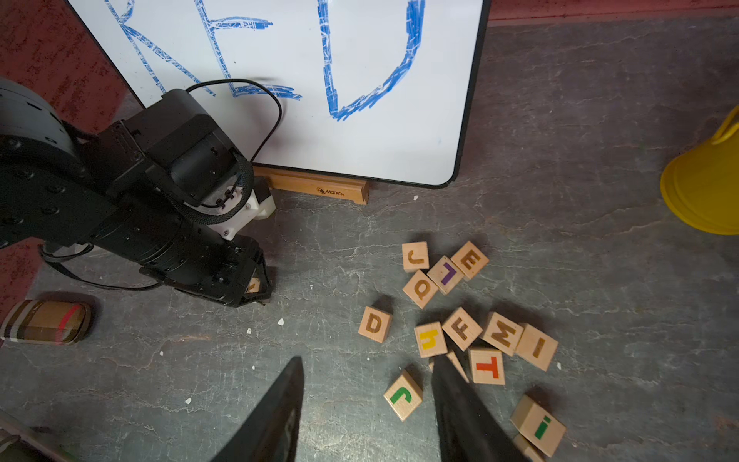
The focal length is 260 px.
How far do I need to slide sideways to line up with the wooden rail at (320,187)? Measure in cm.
Left: 5.9 cm
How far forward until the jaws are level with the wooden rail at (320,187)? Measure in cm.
25.1 cm
